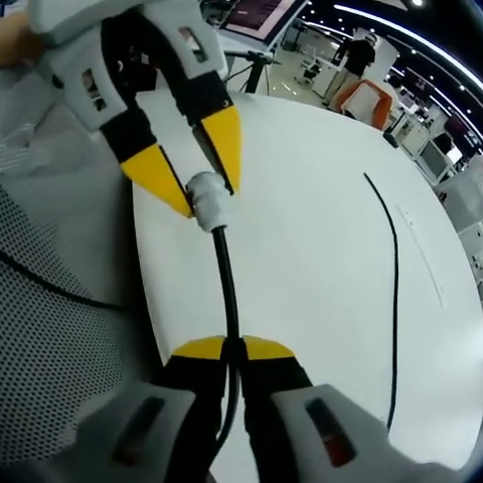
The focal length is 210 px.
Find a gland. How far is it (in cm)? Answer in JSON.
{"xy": [205, 199], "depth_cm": 10.7}
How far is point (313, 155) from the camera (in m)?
0.40
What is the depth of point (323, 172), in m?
0.38
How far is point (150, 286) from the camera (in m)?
0.20
